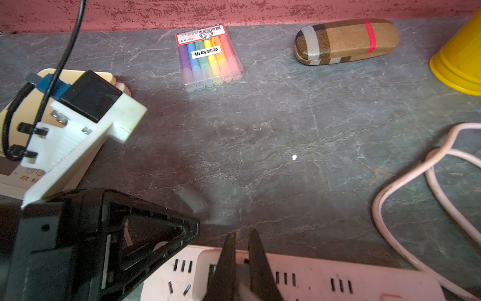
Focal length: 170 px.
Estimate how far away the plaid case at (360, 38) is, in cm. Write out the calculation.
Physical size ≈ 16.0 cm
Edges: (294, 47), (399, 34)
Size in the image = √((399 - 294)² + (47 - 34)²) = 106 px
Depth = focal length · physical size / size in the image = 170 · 16.0 / 106 = 25.7 cm
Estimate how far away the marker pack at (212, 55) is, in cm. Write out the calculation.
Physical size ≈ 9.4 cm
Edges: (180, 63), (234, 50)
Size in the image = √((234 - 180)² + (63 - 50)²) = 56 px
Depth = focal length · physical size / size in the image = 170 · 9.4 / 56 = 28.5 cm
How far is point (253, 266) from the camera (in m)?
0.073
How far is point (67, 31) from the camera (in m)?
0.407
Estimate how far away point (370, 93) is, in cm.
25.1
